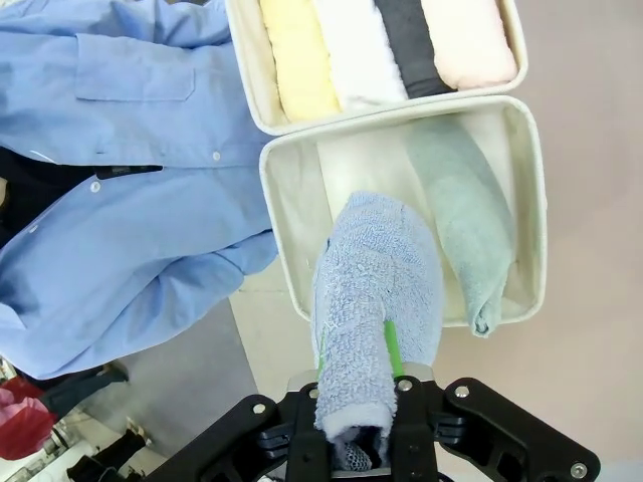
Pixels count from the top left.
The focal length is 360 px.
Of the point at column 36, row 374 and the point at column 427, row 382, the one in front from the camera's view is the point at column 427, row 382.
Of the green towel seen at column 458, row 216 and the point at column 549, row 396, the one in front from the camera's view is the green towel seen at column 458, row 216.
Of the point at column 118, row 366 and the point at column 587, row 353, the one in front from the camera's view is the point at column 587, row 353.
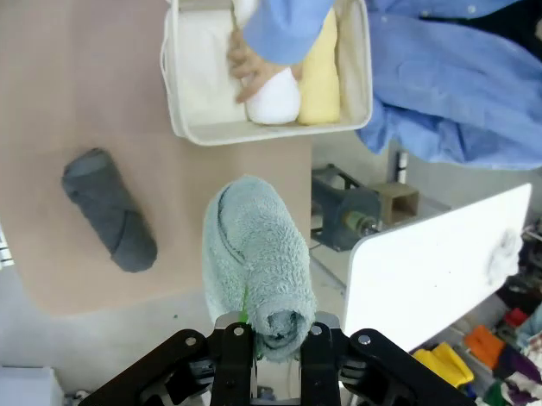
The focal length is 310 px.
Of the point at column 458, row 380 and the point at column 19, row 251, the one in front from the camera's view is the point at column 19, row 251.
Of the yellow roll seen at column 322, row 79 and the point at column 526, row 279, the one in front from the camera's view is the yellow roll seen at column 322, row 79.
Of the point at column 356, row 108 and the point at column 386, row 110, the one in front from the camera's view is the point at column 356, row 108.
